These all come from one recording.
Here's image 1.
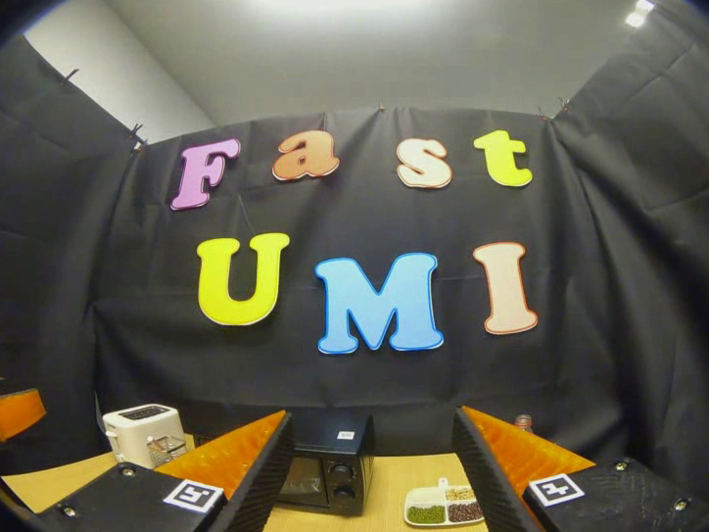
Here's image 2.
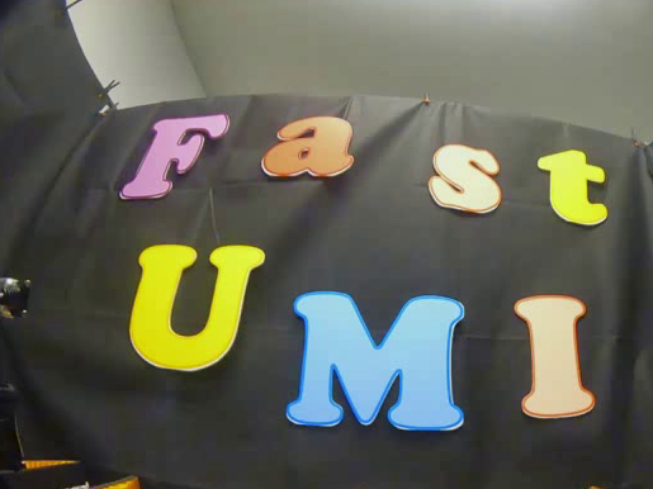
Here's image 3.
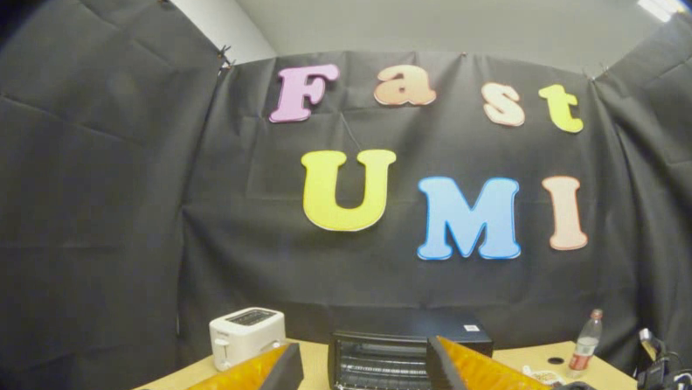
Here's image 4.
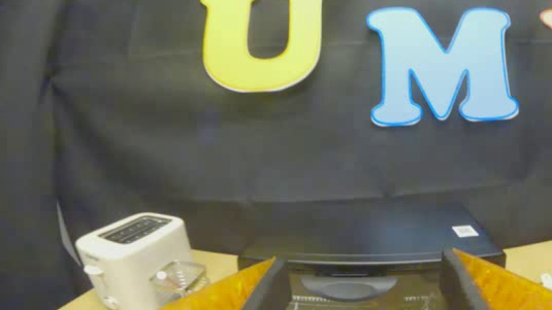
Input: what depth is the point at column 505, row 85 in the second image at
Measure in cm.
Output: 215.0
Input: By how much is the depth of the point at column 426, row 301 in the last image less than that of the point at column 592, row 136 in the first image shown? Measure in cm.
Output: 53.7
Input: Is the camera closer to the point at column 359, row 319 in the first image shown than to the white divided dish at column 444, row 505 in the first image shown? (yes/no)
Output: no
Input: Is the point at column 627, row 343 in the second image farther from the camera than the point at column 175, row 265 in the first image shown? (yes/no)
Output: no
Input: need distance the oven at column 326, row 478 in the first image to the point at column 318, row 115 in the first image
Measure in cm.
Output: 137.1
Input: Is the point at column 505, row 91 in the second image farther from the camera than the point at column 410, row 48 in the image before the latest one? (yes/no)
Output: yes
